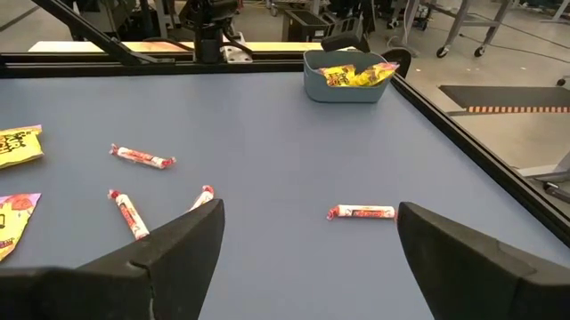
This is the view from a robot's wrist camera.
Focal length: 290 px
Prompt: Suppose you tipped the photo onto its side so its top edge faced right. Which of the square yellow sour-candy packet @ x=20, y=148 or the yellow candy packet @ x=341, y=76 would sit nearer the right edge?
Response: the yellow candy packet

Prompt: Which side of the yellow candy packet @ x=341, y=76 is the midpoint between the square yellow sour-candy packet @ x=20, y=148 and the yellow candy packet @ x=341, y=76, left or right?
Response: left

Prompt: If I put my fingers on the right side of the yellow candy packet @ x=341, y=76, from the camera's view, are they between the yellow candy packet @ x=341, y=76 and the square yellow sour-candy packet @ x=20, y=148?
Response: no

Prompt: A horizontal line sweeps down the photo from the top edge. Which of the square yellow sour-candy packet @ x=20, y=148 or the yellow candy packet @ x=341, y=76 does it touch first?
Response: the yellow candy packet

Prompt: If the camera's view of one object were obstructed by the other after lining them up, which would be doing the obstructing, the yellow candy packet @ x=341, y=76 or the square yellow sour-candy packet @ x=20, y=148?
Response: the square yellow sour-candy packet

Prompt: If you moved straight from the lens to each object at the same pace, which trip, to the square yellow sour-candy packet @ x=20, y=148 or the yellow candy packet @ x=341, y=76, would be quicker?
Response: the square yellow sour-candy packet

